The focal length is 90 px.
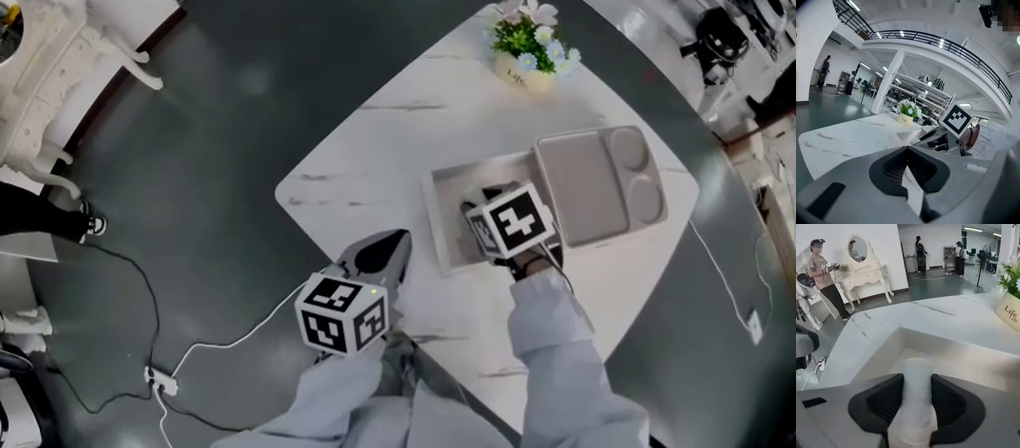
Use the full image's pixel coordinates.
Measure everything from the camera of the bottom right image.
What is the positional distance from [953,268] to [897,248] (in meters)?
3.60

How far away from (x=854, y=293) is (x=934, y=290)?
209.1cm

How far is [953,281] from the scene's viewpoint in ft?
7.71

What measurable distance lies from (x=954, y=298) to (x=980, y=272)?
3187 mm

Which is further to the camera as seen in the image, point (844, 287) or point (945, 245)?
point (945, 245)

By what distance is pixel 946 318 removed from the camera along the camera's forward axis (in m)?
0.23

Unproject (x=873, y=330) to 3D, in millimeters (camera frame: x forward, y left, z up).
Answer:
(260, 99, 14)

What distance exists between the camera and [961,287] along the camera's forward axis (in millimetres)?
2027

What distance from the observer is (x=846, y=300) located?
2.36 metres

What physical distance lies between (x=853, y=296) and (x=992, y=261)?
6.69m

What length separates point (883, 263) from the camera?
171.8 cm

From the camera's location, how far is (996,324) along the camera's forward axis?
0.18 m

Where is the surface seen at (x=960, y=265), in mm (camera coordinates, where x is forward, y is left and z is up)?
(2727, -2012, 2775)

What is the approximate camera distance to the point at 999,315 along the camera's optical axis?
190 millimetres

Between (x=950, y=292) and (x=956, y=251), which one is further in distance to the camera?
(x=956, y=251)

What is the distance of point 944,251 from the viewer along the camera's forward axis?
3143 millimetres

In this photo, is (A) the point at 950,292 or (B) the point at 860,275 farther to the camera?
(A) the point at 950,292
